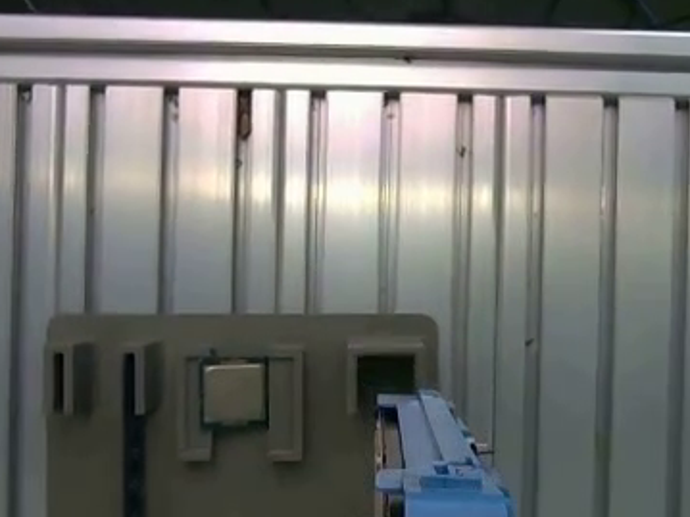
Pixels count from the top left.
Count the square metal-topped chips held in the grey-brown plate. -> One
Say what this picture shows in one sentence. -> A grey-brown fixture holding a square metal-topped chip sits against a ridged silver metal surface, with a light blue gripper part at the bottom of the view.
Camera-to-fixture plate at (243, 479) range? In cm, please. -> The depth is 40.3 centimeters.
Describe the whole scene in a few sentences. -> A silver metal surface with long parallel grooves fills most of the view, with a dark area beyond its far edge. On it is a grey-brown plate with raised holders, one of which contains a square chip with a shiny metal top, and a dark strip sits in a slot to its left. A light blue mechanical part, probably the gripper, reaches in from the bottom edge.
